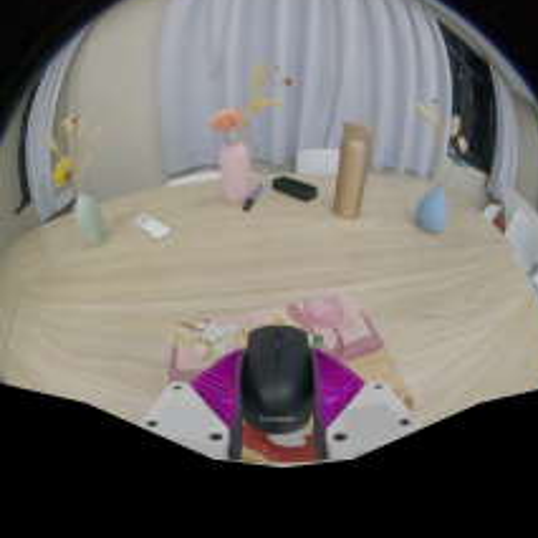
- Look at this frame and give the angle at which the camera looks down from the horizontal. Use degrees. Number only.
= 43
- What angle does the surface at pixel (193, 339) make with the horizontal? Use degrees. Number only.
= 1
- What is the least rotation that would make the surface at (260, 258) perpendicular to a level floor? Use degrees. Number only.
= 90
